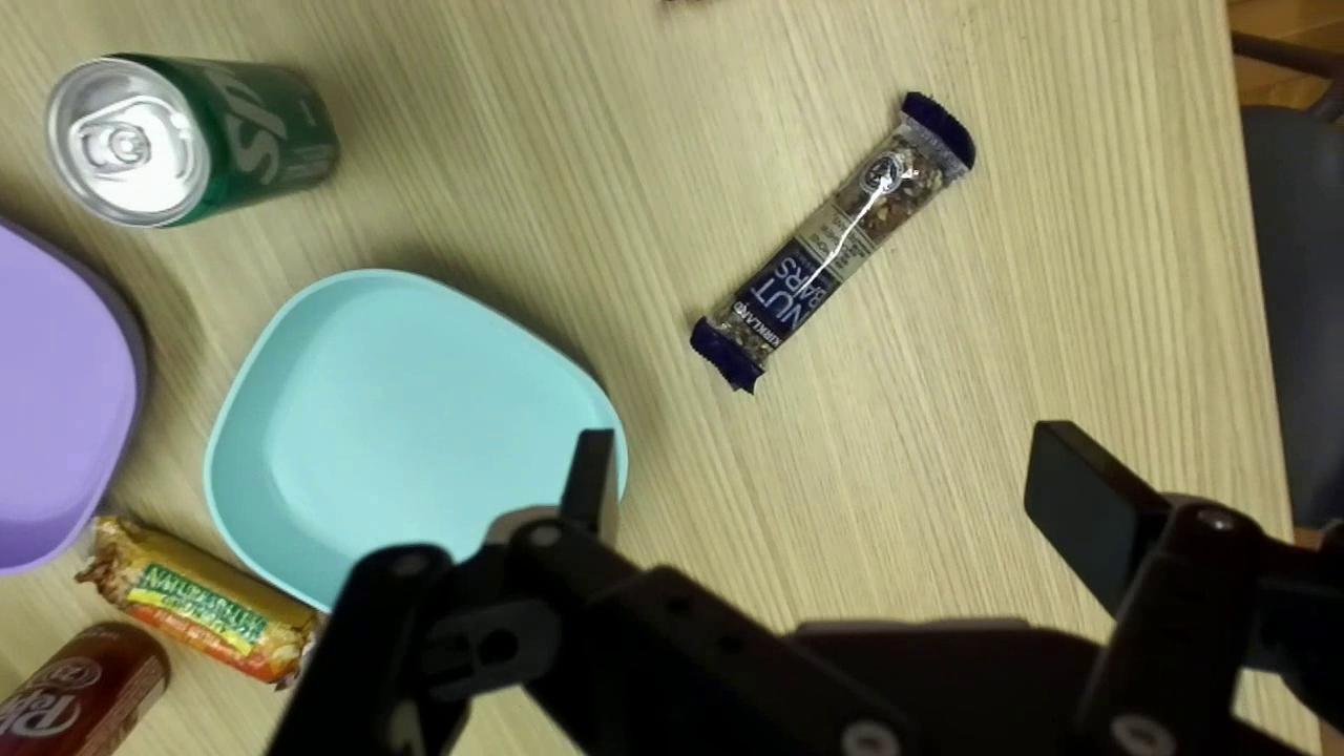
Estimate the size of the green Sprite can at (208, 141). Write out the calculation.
True size ≈ 10.8 cm
Edges: (46, 141), (337, 141)
Apparent size = 337 - 46 = 291 px
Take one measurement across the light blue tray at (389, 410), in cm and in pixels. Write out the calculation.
True size ≈ 18.7 cm
Edges: (204, 486), (571, 362)
Apparent size = sqrt((571 - 204)^2 + (486 - 362)^2) = 387 px
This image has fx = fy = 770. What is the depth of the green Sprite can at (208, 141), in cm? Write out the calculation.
Distance = focal length * true size / apparent size = 770 * 10.8 / 291 = 28.6 cm
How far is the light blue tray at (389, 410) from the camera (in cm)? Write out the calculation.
Distance = focal length * true size / apparent size = 770 * 18.7 / 387 = 37.2 cm
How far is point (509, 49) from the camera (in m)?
0.344
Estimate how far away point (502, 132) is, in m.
0.355
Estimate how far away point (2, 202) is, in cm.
35.7
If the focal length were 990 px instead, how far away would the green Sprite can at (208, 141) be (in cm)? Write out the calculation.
Distance = focal length * true size / apparent size = 990 * 10.8 / 291 = 36.7 cm
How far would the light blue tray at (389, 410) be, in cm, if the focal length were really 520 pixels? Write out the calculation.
Distance = focal length * true size / apparent size = 520 * 18.7 / 387 = 25.1 cm
